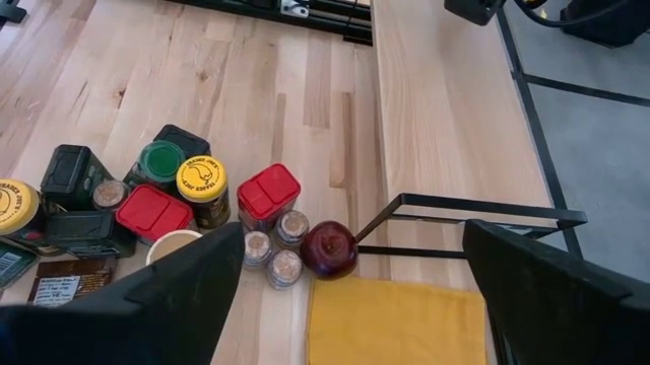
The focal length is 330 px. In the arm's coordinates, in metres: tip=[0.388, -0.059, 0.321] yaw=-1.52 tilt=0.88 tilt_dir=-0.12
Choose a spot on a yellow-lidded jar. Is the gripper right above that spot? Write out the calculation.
Yellow-lidded jar: at (201, 177)
Where the gripper would land: (277, 326)
Gap right in the image ≈ -0.095 m
Gap up in the image ≈ 0.127 m
Image right, in the arm's axes = (cos(yaw), sin(yaw)) = (cos(-1.52), sin(-1.52)) = (0.051, -0.999)
Image up, in the arm's axes = (-sin(yaw), cos(yaw)) = (0.999, 0.051)
Move = gap right × image right + gap up × image up = -0.095 × (0.051, -0.999) + 0.127 × (0.999, 0.051) = (0.122, 0.101) m
Target = tip + move = (0.388, -0.059) + (0.122, 0.101) = (0.510, 0.042) m
Distance to move = √(0.122² + 0.101²) = 0.158 m
Lined up (within 0.02 m)? 0.158 ≥ 0.02, so no
